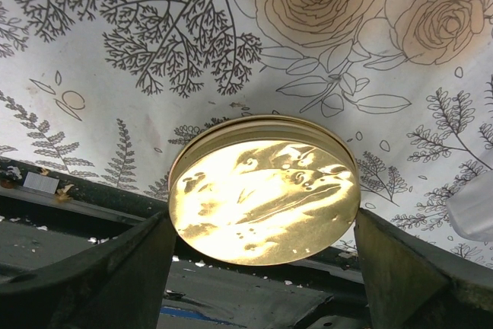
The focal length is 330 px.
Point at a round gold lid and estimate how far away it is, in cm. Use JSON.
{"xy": [264, 190], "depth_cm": 12.7}
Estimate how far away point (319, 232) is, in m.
0.145
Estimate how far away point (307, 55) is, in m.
0.108
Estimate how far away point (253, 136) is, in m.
0.114
